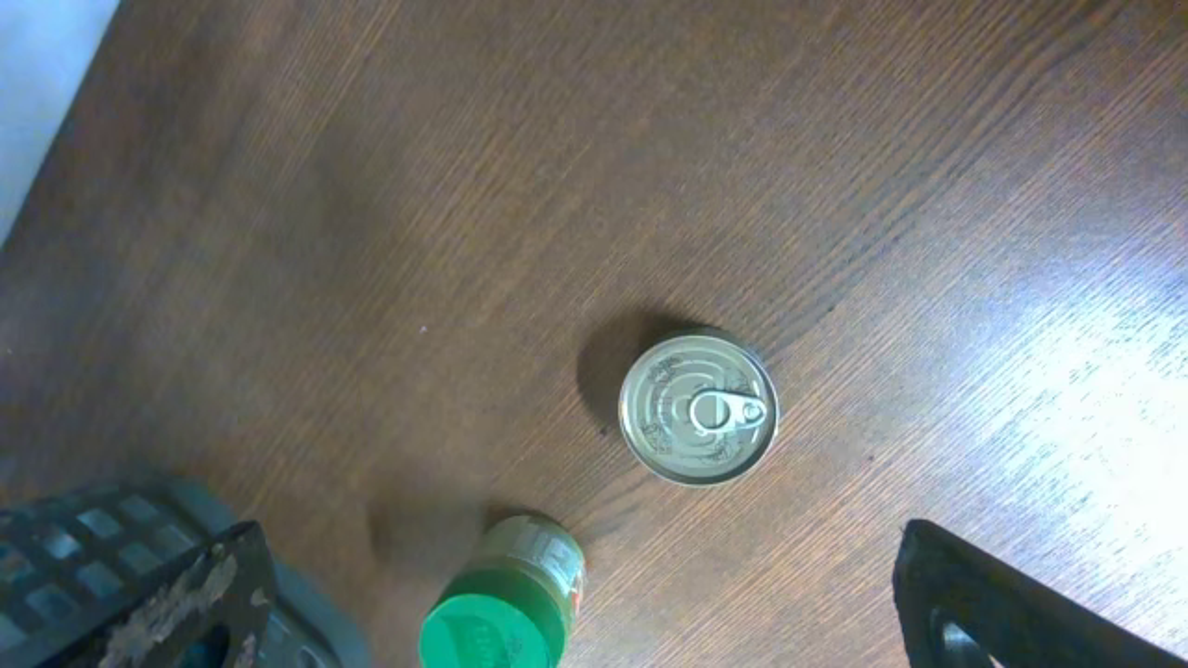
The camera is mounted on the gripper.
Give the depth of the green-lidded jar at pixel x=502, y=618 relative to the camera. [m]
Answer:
The camera is 0.273 metres from the green-lidded jar at pixel x=502, y=618.
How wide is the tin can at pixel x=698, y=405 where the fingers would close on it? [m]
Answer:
I'd put it at 0.075 metres.
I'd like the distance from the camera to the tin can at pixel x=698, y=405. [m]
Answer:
I'd estimate 0.290 metres.
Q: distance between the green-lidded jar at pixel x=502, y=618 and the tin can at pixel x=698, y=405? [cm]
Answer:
~13.4 centimetres
